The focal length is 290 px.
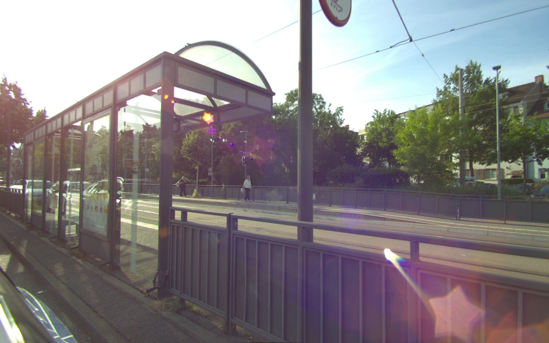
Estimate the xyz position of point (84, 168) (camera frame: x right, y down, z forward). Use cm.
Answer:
(-312, -4, 478)

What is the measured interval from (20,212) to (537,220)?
16.6 metres

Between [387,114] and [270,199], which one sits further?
[387,114]

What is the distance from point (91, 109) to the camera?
471 cm

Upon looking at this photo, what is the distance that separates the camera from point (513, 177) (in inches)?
1591

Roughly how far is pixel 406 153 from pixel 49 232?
963 inches

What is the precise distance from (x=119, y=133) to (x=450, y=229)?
9.43 meters

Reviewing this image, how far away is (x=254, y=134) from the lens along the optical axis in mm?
28544

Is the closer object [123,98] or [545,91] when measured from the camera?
[123,98]

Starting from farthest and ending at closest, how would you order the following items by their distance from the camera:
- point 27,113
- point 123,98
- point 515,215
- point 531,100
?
point 531,100
point 27,113
point 515,215
point 123,98

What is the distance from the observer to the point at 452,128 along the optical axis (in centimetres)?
2178

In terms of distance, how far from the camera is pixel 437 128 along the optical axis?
898 inches

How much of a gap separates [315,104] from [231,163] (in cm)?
3070

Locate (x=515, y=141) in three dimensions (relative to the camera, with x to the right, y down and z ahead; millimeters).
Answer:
(17629, -2033, 20474)

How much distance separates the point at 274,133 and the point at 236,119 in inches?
993

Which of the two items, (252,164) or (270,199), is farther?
(252,164)

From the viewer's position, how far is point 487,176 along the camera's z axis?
4357 cm

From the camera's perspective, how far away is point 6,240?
20.7 ft

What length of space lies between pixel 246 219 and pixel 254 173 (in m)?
21.6

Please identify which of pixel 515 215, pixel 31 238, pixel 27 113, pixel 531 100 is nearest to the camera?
pixel 31 238

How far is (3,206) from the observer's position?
11.3 m

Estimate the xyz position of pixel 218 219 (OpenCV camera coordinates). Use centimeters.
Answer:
(-209, 194, 1147)

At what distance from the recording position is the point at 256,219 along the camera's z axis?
38.6ft
